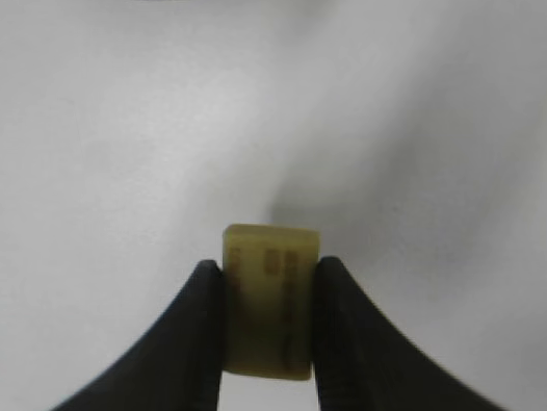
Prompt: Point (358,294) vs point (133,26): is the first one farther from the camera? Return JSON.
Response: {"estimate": false}

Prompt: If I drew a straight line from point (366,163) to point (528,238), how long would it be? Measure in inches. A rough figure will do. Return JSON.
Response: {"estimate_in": 2}

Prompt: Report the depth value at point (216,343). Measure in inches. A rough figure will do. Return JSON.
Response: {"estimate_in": 4}

